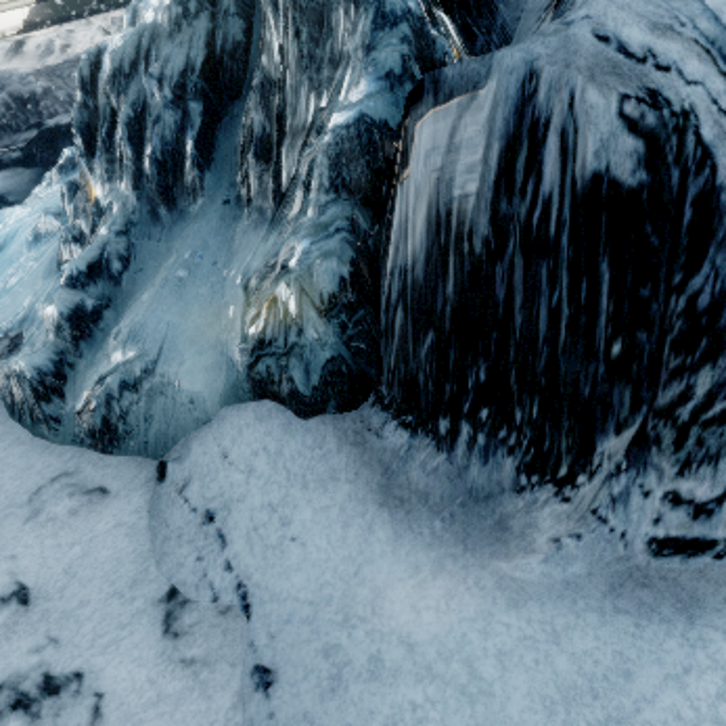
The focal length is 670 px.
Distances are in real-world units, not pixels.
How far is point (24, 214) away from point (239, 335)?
7.65 m

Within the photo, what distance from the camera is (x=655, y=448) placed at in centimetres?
377

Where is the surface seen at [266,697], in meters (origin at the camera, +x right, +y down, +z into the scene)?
(-0.63, 2.21, 4.17)

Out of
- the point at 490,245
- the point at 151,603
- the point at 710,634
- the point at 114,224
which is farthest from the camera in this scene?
the point at 114,224

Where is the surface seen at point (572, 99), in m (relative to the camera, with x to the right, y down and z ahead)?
(1.02, -1.27, 3.49)

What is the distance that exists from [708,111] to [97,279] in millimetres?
5908

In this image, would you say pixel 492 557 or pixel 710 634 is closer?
pixel 710 634

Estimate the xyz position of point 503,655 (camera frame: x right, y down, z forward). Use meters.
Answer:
(0.80, 1.69, 3.71)

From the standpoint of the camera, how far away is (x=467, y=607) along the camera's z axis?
407 centimetres

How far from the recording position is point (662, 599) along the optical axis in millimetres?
3530

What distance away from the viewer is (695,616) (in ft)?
11.1

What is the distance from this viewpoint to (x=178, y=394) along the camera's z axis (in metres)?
6.40

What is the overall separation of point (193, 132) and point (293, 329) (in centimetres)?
286

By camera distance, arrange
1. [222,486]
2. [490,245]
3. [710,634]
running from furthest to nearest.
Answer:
[222,486] → [490,245] → [710,634]

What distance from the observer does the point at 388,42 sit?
5.18 m

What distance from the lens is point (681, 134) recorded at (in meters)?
3.42

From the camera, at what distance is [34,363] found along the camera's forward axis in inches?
276

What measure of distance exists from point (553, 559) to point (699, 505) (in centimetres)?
89

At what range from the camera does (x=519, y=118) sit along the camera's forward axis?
3799 millimetres

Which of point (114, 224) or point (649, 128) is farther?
point (114, 224)

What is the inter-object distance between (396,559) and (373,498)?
57cm

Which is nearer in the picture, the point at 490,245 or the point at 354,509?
the point at 490,245

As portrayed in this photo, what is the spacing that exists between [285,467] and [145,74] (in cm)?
478
